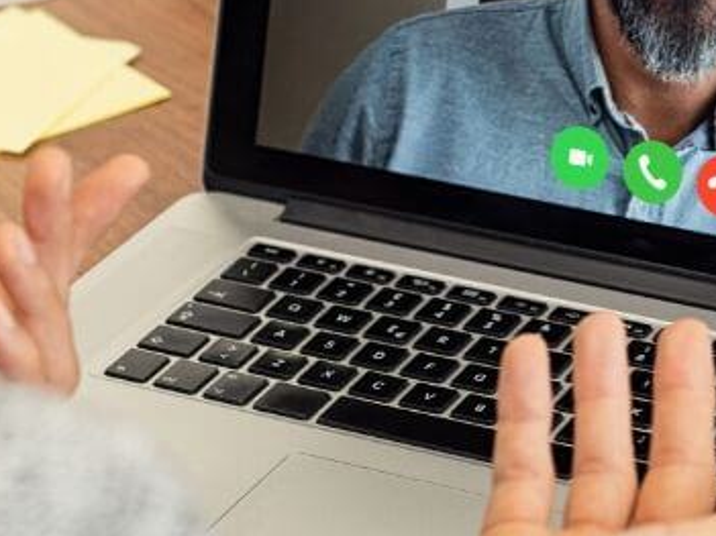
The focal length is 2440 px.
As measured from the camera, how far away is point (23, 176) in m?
1.16

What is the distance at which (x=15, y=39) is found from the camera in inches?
49.9

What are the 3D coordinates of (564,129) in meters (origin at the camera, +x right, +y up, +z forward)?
(0.09, 0.06, 1.00)

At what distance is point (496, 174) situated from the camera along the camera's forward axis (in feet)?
3.35

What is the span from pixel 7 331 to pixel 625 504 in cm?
23

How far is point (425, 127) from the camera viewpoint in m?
1.04

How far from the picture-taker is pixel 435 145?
1034mm

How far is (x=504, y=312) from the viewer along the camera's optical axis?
99 cm

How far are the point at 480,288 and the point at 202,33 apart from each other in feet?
1.07

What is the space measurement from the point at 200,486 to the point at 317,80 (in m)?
0.22

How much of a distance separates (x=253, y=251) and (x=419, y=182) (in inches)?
3.0

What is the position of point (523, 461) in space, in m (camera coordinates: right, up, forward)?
(0.05, -0.06, 0.79)

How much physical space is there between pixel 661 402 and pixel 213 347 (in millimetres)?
252

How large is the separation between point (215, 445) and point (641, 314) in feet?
0.60

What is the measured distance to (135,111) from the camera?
1.20 meters

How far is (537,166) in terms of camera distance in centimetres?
101

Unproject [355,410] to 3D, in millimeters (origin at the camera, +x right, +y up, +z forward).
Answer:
(0, -54, 939)

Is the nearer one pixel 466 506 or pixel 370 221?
pixel 466 506

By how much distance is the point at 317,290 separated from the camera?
3.32ft
